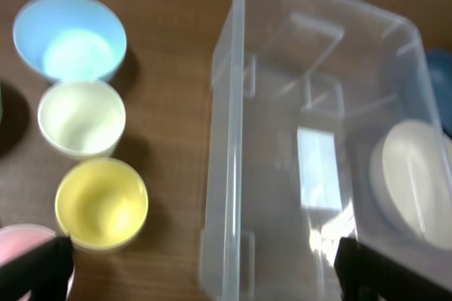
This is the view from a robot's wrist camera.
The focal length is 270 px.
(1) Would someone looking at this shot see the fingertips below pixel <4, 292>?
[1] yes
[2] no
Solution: [2]
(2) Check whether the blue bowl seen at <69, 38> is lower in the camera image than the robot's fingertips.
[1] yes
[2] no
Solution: [2]
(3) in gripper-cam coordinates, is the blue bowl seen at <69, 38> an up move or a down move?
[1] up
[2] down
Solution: [1]
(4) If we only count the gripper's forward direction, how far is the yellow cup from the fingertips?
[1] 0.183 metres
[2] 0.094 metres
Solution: [1]
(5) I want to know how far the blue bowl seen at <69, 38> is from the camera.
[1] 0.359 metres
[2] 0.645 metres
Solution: [1]
